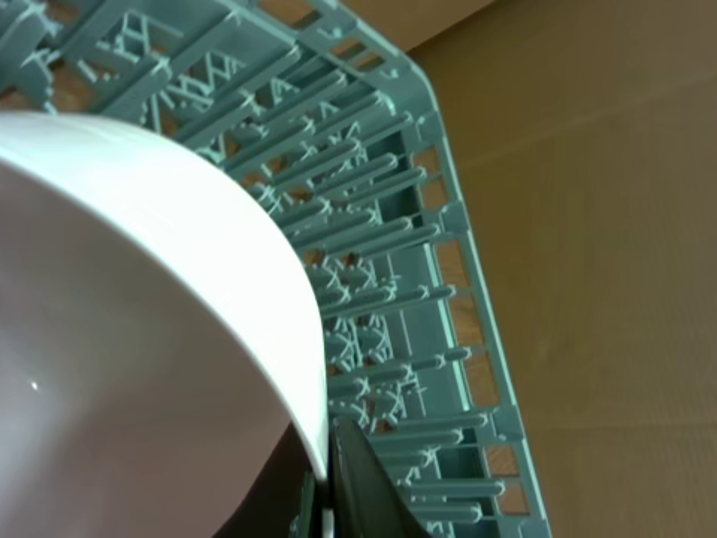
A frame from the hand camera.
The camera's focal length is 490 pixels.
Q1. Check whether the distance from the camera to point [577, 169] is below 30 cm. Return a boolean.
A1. false

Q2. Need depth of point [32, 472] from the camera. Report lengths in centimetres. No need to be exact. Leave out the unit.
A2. 13

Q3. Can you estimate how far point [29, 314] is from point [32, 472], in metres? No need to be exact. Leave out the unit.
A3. 0.04

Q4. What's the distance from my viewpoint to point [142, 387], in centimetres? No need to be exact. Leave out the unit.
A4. 14

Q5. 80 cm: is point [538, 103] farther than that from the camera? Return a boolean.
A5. false

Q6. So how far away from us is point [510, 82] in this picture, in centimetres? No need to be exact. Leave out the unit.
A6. 67

